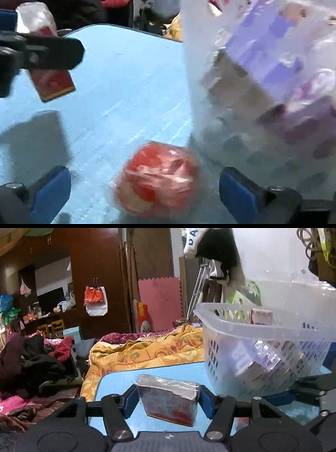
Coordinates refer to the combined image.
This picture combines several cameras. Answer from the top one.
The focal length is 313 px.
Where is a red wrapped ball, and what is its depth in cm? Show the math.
Position in the image: (156, 180)
Opposite edges: (121, 173), (195, 189)
Span in the image = sqrt((195 - 121)**2 + (189 - 173)**2) = 76 px
Real span ~ 3.3 cm
Depth = focal length * real span / span in the image = 313 * 3.3 / 76 = 13.6 cm
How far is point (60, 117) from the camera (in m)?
0.226
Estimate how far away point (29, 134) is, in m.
0.211
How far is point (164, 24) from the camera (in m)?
1.230
